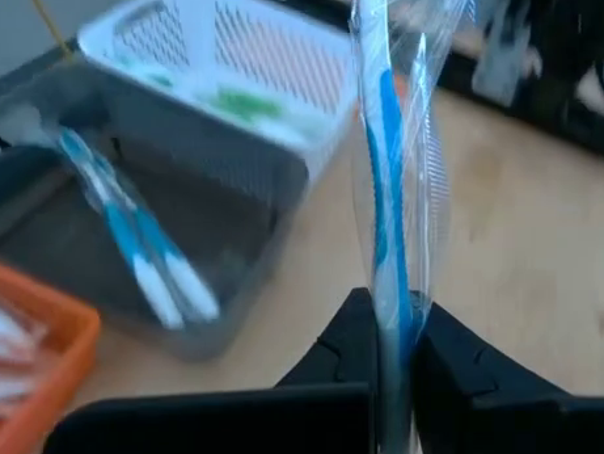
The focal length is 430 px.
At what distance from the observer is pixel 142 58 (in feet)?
1.215

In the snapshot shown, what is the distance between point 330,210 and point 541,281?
19.4cm

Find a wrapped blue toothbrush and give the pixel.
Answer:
[385,162]

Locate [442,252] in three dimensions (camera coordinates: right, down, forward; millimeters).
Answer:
(121, 22, 355)

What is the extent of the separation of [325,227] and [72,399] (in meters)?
0.207

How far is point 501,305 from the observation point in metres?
0.330

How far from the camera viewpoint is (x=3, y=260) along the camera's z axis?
0.309 m

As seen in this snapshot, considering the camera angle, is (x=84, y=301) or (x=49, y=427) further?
(x=84, y=301)

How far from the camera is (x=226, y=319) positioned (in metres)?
0.294

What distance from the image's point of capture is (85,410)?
3.8cm

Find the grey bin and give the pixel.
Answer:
[181,239]

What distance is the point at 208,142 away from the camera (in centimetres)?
32.2

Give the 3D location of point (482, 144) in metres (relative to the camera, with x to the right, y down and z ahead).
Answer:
(0.197, -0.089, 0.443)

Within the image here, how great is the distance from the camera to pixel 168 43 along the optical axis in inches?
15.70

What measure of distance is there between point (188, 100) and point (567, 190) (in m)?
0.378

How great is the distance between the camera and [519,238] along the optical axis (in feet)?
1.223

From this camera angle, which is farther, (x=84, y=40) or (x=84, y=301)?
(x=84, y=40)

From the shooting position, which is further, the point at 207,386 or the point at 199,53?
the point at 199,53

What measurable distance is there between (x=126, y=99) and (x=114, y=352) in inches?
7.06
